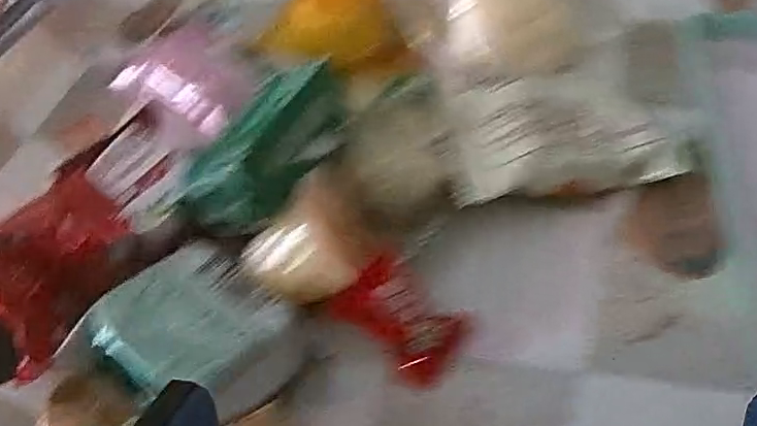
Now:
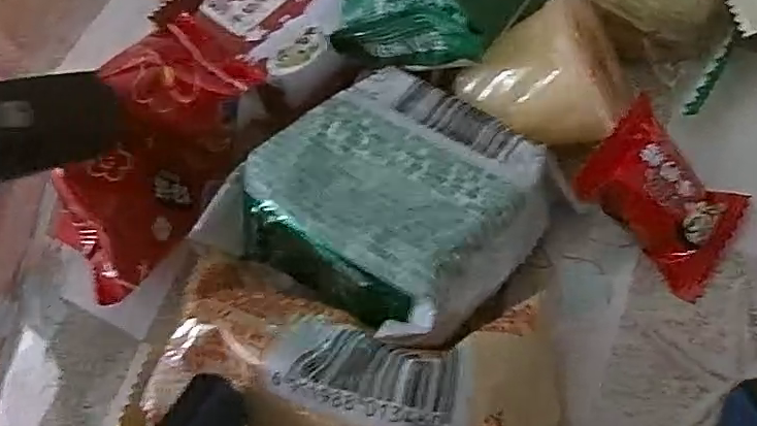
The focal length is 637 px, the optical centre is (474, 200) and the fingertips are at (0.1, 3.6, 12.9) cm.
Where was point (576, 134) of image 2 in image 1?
[319, 293]
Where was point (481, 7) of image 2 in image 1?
[269, 187]
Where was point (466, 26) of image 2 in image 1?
[258, 201]
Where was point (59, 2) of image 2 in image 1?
out of view
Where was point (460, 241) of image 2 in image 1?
[225, 369]
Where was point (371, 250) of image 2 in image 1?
[166, 372]
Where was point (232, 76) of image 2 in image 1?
[107, 229]
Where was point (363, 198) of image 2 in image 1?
[164, 338]
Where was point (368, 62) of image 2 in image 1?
[198, 224]
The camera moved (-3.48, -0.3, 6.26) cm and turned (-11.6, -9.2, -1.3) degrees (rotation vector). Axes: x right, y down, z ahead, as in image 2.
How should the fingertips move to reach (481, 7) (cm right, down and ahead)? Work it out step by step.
Same point in image 1: (269, 187)
Lens distortion: too large to triangulate
Depth by eye ≈ 13.8 cm
Right of the camera = (x - centre x) * depth / focal length = (481 - 474) * 13.8 / 637 = 0.2 cm
Down from the camera = (y - centre y) * depth / focal length = (7 - 200) * 13.8 / 637 = -4.2 cm
Offset = (right, down, depth) - fingertips = (0.2, -4.2, 13.8) - (0.1, 3.6, 12.9) = (0.1, -7.8, 0.9) cm
Between the fingers? no
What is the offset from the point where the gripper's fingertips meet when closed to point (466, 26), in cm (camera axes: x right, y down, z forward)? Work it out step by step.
Same point in image 1: (258, 201)
Lens distortion: too large to triangulate
Depth by eye ≈ 13.5 cm
Right of the camera = (x - centre x) * depth / focal length = (466 - 474) * 13.5 / 637 = -0.2 cm
Down from the camera = (y - centre y) * depth / focal length = (26 - 200) * 13.5 / 637 = -3.7 cm
Offset = (right, down, depth) - fingertips = (-0.2, -3.7, 13.5) - (0.1, 3.6, 12.9) = (-0.3, -7.3, 0.6) cm
Between the fingers? no
